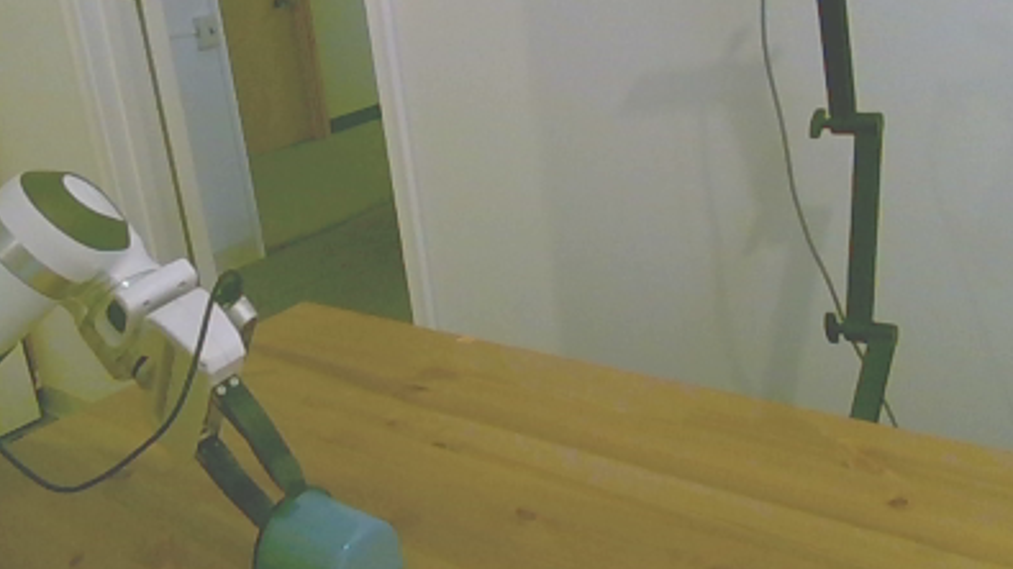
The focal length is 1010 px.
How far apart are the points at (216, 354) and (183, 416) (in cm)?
10.3
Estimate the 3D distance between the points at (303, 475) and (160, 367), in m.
0.15
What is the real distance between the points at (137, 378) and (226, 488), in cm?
11.8
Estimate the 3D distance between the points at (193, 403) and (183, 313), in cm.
7.9
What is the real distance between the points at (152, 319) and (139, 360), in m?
0.07
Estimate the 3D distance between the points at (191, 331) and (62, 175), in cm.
16.0
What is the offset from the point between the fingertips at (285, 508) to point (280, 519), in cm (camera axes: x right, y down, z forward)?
-1.0, 1.9, 3.4
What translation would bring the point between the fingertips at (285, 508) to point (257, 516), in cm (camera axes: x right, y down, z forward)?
-2.8, 1.6, 3.0
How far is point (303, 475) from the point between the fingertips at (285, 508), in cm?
4.9
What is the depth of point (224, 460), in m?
0.84
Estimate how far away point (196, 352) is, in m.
0.74
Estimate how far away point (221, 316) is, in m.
0.76
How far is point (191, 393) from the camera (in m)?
0.78
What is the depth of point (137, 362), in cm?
80.9
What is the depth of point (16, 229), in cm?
73.6
